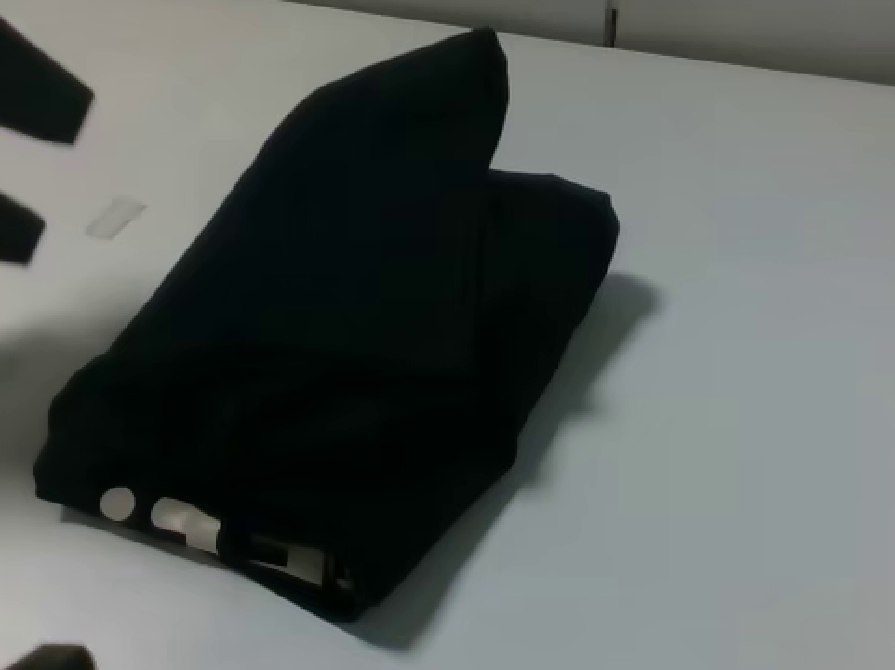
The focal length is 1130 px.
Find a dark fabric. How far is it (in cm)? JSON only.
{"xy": [332, 376], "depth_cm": 45.4}
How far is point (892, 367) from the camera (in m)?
0.52
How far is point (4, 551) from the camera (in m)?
0.45
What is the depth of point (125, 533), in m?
0.45
